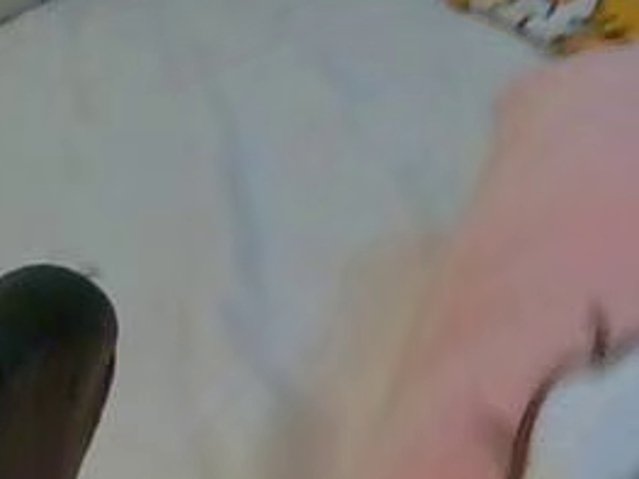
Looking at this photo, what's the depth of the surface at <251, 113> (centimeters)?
Roughly 70.0cm.

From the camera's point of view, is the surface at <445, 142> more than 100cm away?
No.

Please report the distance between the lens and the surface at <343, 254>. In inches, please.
Roughly 20.5in.

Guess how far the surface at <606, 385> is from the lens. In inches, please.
Roughly 8.1in.

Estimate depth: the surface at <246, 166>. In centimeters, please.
Roughly 62.5cm.

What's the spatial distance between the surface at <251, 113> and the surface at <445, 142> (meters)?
Roughly 0.149m.

